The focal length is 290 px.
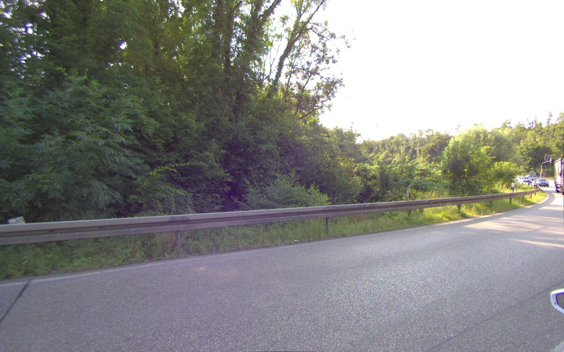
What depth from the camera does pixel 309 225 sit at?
7.82 meters

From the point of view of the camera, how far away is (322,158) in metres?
20.0

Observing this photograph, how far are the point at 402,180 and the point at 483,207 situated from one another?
19.7 feet

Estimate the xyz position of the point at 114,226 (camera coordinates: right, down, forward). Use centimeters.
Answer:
(-305, 83, 519)

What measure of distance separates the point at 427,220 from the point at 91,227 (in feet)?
33.2

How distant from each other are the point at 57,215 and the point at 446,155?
779 inches

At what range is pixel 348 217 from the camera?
9360 millimetres

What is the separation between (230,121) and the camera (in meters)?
14.4

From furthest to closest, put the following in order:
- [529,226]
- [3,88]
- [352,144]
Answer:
1. [352,144]
2. [529,226]
3. [3,88]

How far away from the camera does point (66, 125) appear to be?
7480mm

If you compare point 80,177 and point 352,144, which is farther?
point 352,144

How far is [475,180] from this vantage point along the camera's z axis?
19.3 metres

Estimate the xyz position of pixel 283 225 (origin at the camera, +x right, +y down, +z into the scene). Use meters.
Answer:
(-0.03, 1.20, 7.61)

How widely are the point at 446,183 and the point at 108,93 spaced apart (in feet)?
61.5

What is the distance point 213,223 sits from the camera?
6.14 m

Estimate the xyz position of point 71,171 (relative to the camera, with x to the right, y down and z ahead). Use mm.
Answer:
(-4668, -134, 6336)

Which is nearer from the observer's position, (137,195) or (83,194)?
(83,194)

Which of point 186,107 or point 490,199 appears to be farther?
point 490,199

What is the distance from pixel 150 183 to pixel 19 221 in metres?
3.63

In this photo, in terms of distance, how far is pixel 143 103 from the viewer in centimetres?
940

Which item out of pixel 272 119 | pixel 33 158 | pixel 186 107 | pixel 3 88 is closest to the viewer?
pixel 33 158

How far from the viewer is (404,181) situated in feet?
66.1

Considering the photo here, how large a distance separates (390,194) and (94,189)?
1708 centimetres
